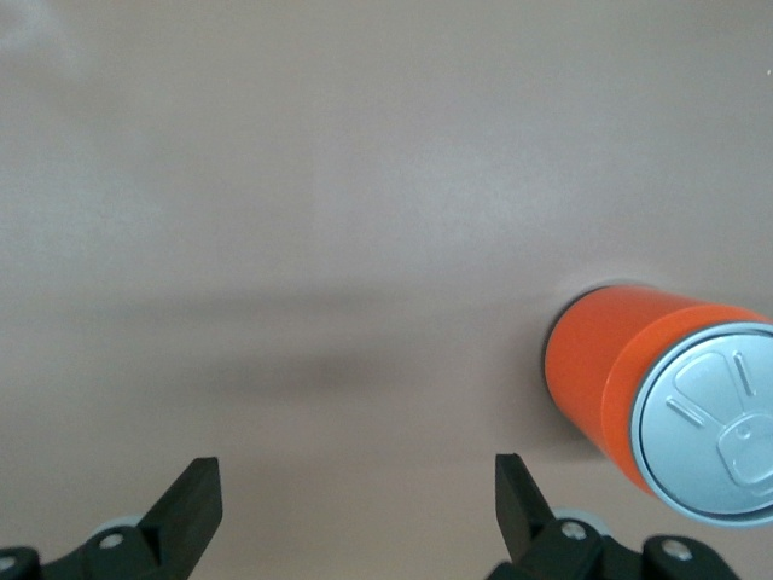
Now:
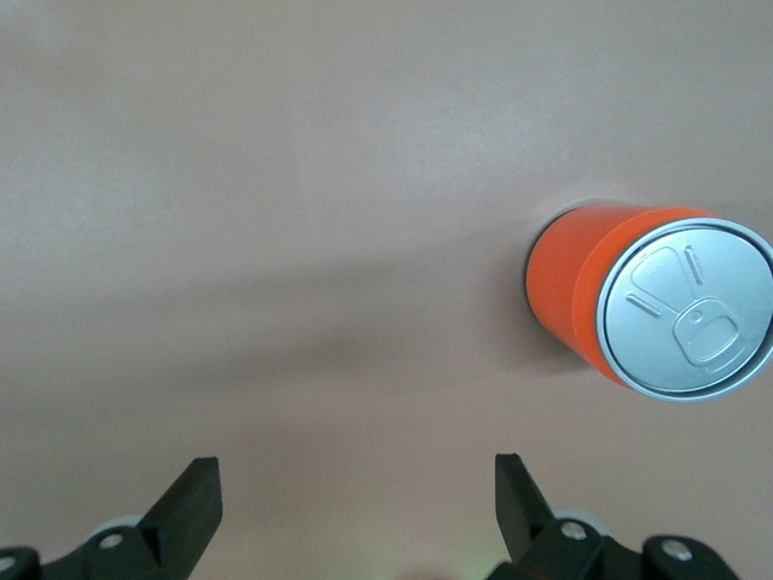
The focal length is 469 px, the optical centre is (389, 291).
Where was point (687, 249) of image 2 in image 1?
[738, 355]
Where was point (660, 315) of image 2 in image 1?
[702, 426]
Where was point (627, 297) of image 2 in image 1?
[667, 402]
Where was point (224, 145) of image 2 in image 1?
[238, 187]
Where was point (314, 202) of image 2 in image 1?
[327, 255]
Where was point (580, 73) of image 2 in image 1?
[616, 148]
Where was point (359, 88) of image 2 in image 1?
[386, 143]
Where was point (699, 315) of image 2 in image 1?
[748, 431]
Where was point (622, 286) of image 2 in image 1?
[663, 389]
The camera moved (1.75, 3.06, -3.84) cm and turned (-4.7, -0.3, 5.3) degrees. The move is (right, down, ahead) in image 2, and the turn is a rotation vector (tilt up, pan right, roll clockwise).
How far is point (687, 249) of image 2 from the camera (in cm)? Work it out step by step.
Match in image 1: (738, 355)
Lens distortion: small
Corrected for the turn = (738, 355) rotated by (4.7, 0.3, -5.3) degrees = (743, 284)
Parallax in x = 743 - 687 = 56 px
Pixels from centre = 743 - 389 = 354 px
Depth = (focal length * move right - pixels from centre * move ahead) / parallax = (469 * 1.75 - 354 * (-3.84)) / 56 = (820.75 - (-1359.36)) / 56 = 2180.11 / 56 = 38.9 cm
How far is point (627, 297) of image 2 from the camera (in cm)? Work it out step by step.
Match in image 1: (667, 402)
Lens distortion: small
Corrected for the turn = (667, 402) rotated by (4.7, 0.3, -5.3) degrees = (674, 337)
Parallax in x = 674 - 627 = 47 px
Pixels from centre = 674 - 389 = 285 px
Depth = (focal length * move right - pixels from centre * move ahead) / parallax = (469 * 1.75 - 285 * (-3.84)) / 47 = (820.75 - (-1094.4)) / 47 = 1915.15 / 47 = 40.7 cm
